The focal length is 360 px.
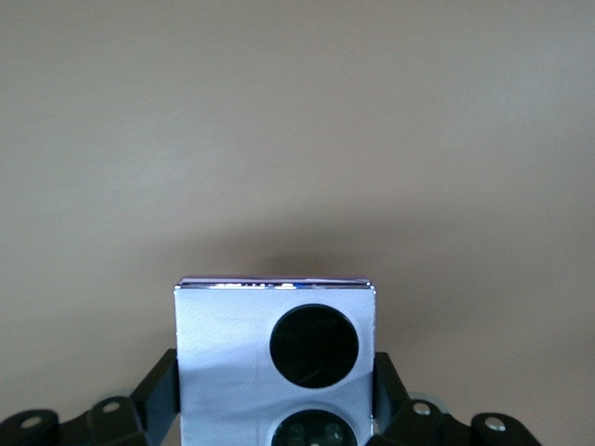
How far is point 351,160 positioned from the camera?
0.25m

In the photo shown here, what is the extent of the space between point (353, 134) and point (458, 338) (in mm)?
172

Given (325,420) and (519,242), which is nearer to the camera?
(325,420)

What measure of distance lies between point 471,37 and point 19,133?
307mm

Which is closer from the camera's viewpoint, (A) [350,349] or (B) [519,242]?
(A) [350,349]

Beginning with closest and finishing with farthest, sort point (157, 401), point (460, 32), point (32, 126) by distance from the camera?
point (157, 401) < point (32, 126) < point (460, 32)

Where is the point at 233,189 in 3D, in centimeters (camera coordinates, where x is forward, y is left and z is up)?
(23.7, 4.4, 2.5)

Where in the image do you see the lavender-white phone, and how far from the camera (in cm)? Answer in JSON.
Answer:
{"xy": [276, 362], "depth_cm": 13.0}

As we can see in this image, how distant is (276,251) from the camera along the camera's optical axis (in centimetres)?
24.5

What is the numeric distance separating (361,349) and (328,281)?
0.03 metres

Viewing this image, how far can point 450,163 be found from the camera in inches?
10.30

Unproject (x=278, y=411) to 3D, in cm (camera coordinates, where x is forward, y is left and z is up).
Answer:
(13.2, 0.8, -6.8)

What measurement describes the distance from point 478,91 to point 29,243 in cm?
31.9

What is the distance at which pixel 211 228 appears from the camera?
237 millimetres

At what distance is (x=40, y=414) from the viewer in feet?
0.34

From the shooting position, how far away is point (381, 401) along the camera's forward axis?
4.97 inches

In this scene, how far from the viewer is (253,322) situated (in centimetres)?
13.1

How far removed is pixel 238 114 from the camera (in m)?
0.23
